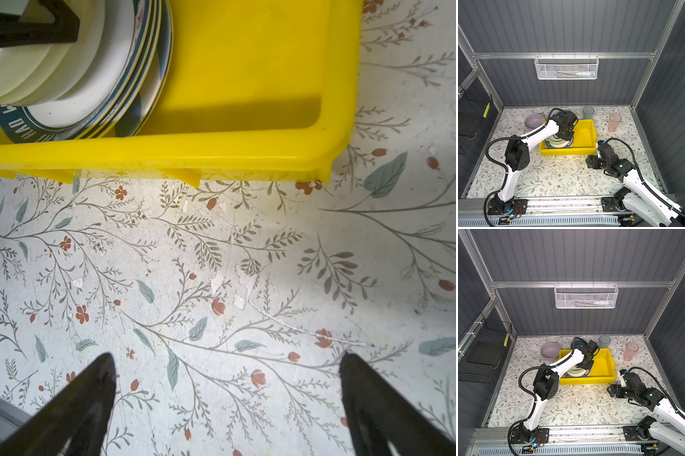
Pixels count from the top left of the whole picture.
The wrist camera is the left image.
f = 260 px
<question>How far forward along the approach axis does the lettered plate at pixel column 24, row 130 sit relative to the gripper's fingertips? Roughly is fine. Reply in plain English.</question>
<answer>Around 191 millimetres to go.</answer>
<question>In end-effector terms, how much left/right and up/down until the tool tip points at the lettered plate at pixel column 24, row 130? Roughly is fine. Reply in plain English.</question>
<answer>Shift it 190 millimetres to the left and 52 millimetres up.</answer>
